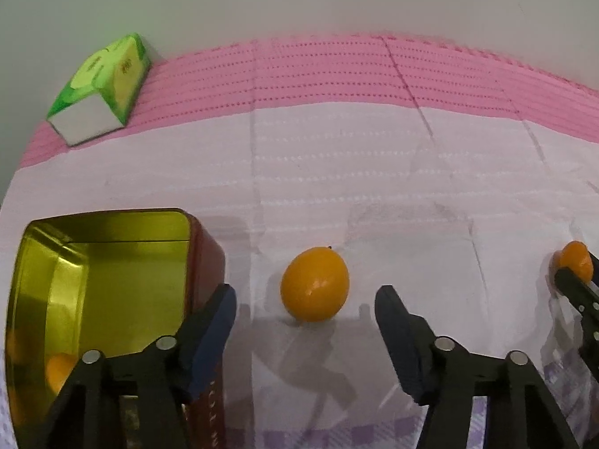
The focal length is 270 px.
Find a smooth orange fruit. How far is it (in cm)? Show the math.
Location: (315, 284)
Endpoints: (315, 247), (315, 322)
Size in the image = 322 - 247 = 75 px
Real size ≈ 3.9 cm
Depth = focal length · real size / size in the image = 270 · 3.9 / 75 = 14.0 cm
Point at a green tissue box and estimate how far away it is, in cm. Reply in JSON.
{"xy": [101, 88], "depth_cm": 19.2}
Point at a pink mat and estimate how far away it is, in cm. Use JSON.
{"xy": [347, 77], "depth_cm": 25.2}
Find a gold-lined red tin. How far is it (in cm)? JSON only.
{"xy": [95, 267], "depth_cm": 16.7}
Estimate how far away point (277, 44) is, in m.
0.287
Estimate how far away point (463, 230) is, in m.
0.174
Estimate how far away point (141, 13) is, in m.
0.225
